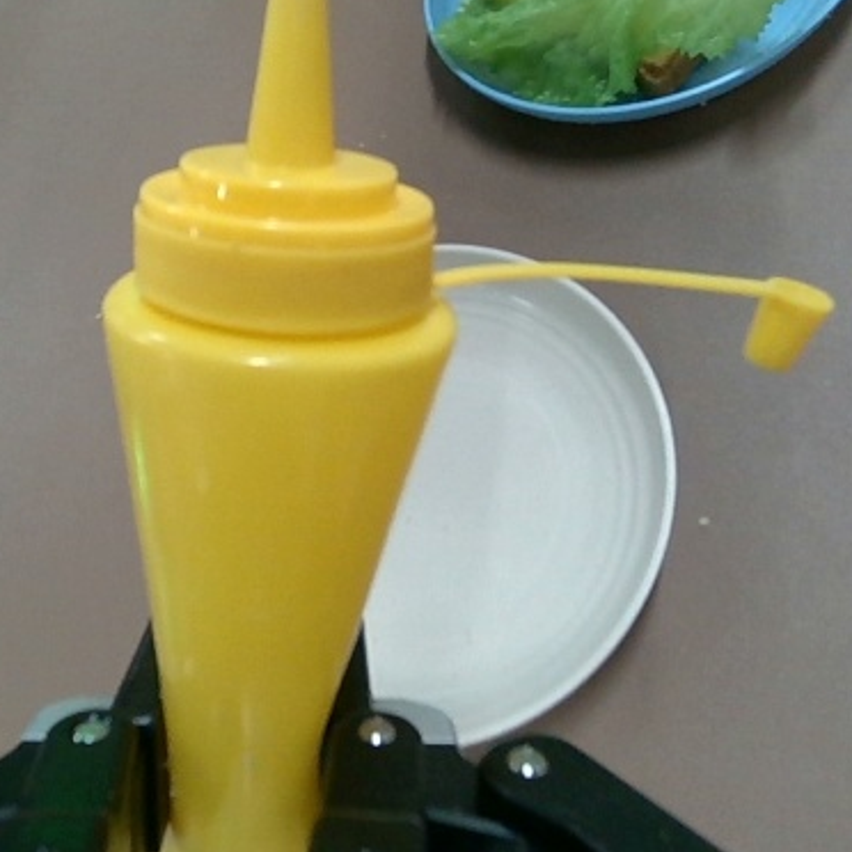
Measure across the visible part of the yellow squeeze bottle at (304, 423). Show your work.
Physical span ≈ 3.5 cm
Endpoints: (114, 370), (414, 454)
Span in pixels = sqrt((414 - 114)^2 + (454 - 370)^2) = 312 px
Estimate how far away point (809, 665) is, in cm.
27.9
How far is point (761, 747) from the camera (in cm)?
27.5
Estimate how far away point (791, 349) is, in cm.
31.5
